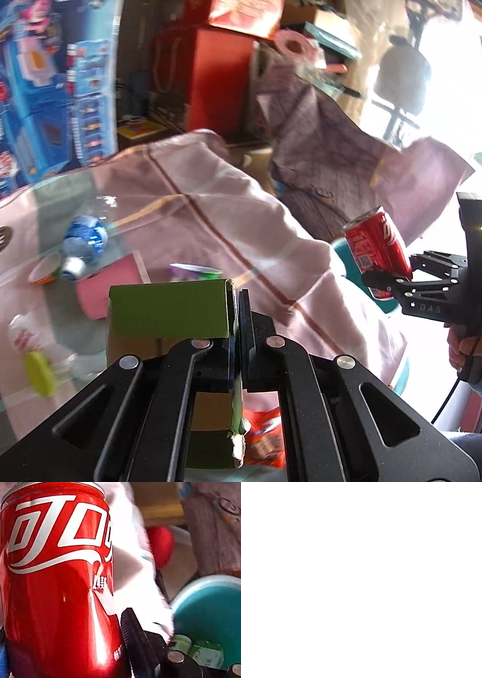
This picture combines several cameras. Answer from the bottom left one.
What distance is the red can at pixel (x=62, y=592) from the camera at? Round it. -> 0.08 m
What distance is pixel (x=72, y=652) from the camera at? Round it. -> 0.08 m
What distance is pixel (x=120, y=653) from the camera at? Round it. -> 0.09 m
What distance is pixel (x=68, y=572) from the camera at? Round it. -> 0.08 m
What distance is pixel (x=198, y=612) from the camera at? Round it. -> 0.42 m
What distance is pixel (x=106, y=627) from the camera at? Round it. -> 0.09 m
